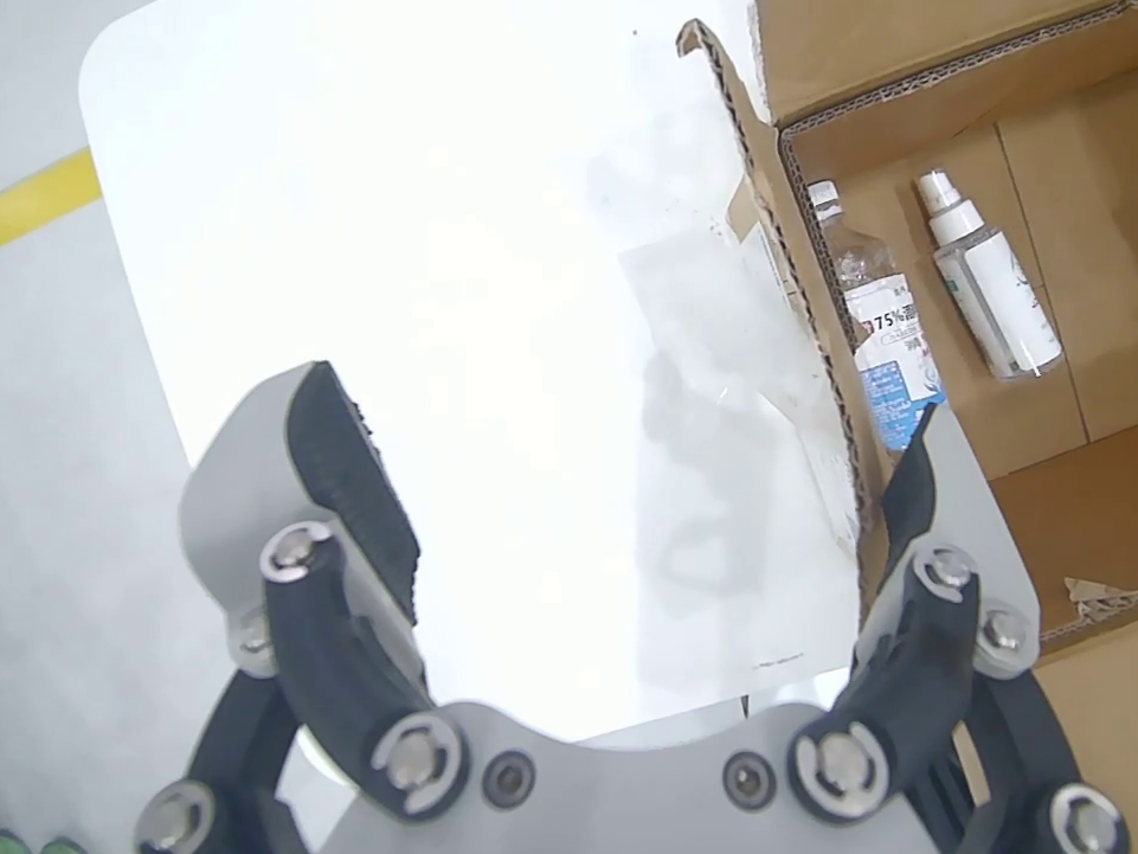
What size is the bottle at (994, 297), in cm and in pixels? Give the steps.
Real size ≈ 13.9 cm
Opposite edges: (929, 171), (1035, 375)
Size in the image = √((1035 − 929)² + (375 − 171)²) = 230 px
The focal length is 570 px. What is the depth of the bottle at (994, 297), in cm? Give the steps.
Depth = focal length × real size ÷ size in the image = 570 × 13.9 ÷ 230 = 34.4 cm
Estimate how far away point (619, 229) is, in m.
0.38
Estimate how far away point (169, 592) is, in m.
1.05
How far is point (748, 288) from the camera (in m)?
0.38
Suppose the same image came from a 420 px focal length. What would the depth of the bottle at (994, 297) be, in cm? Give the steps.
Depth = focal length × real size ÷ size in the image = 420 × 13.9 ÷ 230 = 25.4 cm
